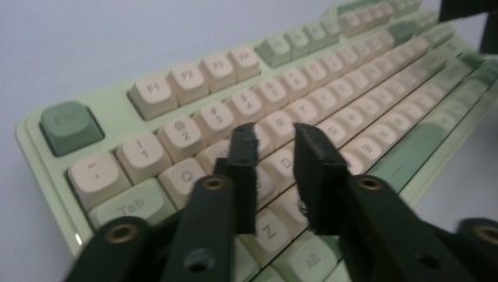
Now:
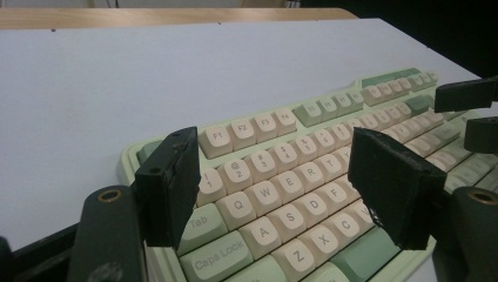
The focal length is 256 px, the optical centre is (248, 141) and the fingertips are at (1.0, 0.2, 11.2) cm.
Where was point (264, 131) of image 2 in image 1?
[218, 76]
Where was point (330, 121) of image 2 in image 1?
[302, 58]
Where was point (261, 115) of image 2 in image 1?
[212, 57]
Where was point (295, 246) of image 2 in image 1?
[264, 219]
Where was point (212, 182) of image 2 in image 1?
[148, 151]
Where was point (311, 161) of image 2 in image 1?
[280, 110]
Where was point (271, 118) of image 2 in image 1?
[226, 59]
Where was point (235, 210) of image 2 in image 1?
[183, 184]
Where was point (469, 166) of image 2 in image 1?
[457, 97]
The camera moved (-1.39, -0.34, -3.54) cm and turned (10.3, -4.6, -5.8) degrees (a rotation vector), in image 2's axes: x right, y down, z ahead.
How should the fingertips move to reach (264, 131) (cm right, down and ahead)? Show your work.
In image 1: (218, 76)
Lens distortion: small
Corrected for the turn = (218, 76) rotated by (-10.3, 4.6, 5.8) degrees = (243, 122)
Shift in x = 243 - 264 = -21 px
Pixels from centre = 243 - 248 = -5 px
Depth = (focal length * move right - pixels from centre * move ahead) / shift = (256 * (-1.39) - (-5) * (-3.54)) / (-21) = (-355.84 - 17.7) / (-21) = -373.54 / (-21) = 17.8 cm
Right of the camera = (x - centre x) * depth / focal length = (264 - 248) * 17.8 / 256 = 1.1 cm
Down from the camera = (y - centre y) * depth / focal length = (131 - 141) * 17.8 / 256 = -0.7 cm
Offset = (right, down, depth) - fingertips = (1.1, -0.7, 17.8) - (1.0, 0.2, 11.2) = (0.1, -0.9, 6.6) cm
Between the fingers? no
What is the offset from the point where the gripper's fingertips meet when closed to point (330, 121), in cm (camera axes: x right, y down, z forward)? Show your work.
In image 1: (302, 58)
Lens distortion: small
Corrected for the turn = (302, 58) rotated by (-10.3, 4.6, 5.8) degrees = (327, 112)
Shift in y = 112 - 121 = -9 px, too small to triangulate
Depth by eye ≈ 21.3 cm
Right of the camera = (x - centre x) * depth / focal length = (330 - 248) * 21.3 / 256 = 6.8 cm
Down from the camera = (y - centre y) * depth / focal length = (121 - 141) * 21.3 / 256 = -1.7 cm
Offset = (right, down, depth) - fingertips = (6.8, -1.7, 21.3) - (1.0, 0.2, 11.2) = (5.8, -1.9, 10.1) cm
Between the fingers? no
